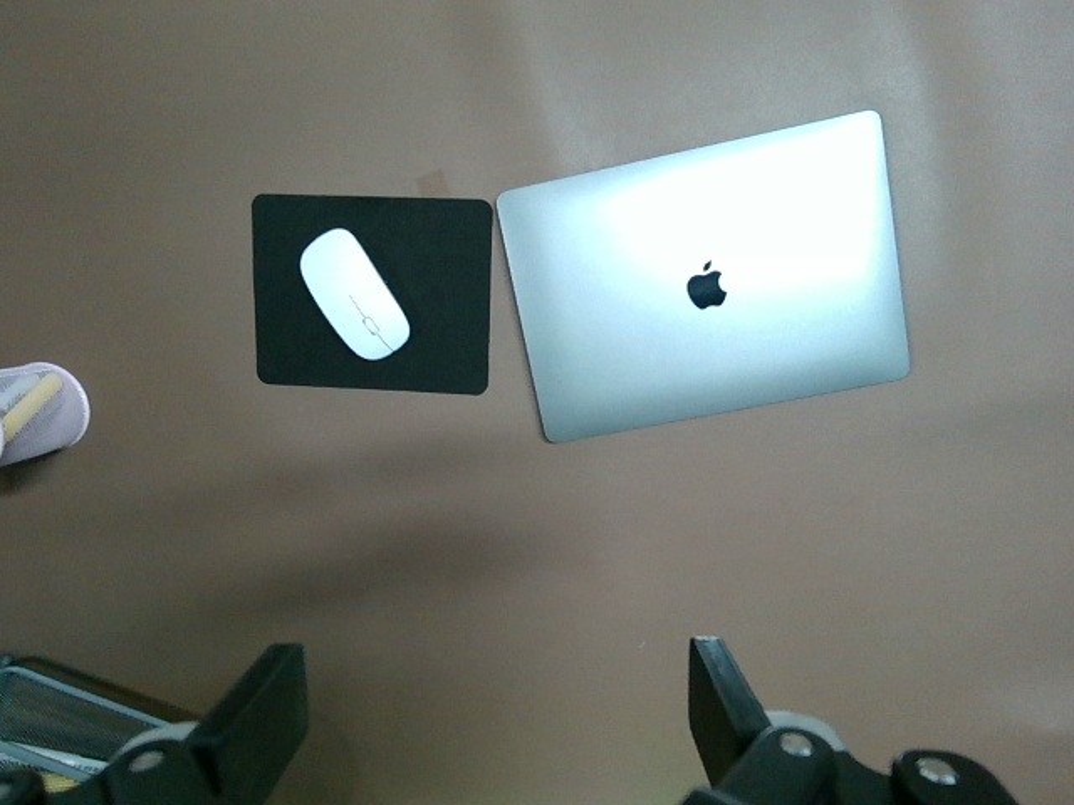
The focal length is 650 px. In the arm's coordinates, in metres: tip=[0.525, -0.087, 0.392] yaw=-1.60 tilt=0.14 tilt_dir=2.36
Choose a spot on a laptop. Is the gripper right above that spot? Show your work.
Laptop: pixel (707, 280)
Where the gripper would land: (573, 396)
Error right in the image ≈ 0.109 m
Error up in the image ≈ 0.094 m
Image right, in the arm's axes = (cos(yaw), sin(yaw)) = (cos(-1.60), sin(-1.60)) = (-0.029, -1.000)
Image up, in the arm's axes = (-sin(yaw), cos(yaw)) = (1.000, -0.029)
Move = error right * image right + error up * image up = 0.109 * (-0.029, -1.000) + 0.094 * (1.000, -0.029) = (0.091, -0.112) m
Target = tip + move = (0.525, -0.087) + (0.091, -0.112) = (0.616, -0.199) m
Distance to move = sqrt(0.091^2 + (-0.112)^2) = 0.144 m
Lined up (within 0.02 m)? 0.144 >= 0.02, so no
